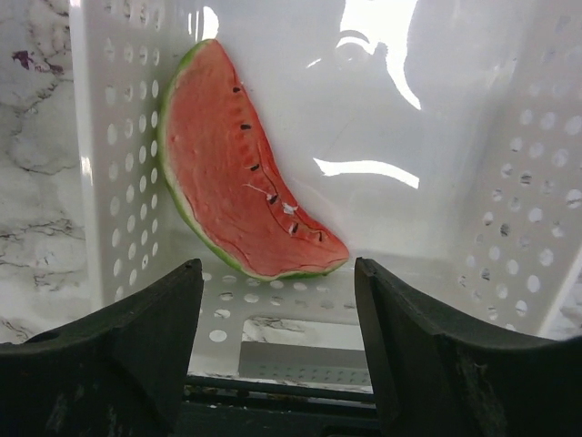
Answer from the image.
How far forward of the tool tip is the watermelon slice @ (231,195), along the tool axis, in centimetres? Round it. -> roughly 5 centimetres
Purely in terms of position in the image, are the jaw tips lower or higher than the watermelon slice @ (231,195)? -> lower
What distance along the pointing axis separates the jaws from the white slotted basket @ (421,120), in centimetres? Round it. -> roughly 10 centimetres
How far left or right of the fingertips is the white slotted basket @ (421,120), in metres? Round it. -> 0.08 metres right
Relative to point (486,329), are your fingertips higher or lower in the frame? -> higher
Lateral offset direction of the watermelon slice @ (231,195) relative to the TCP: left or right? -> left
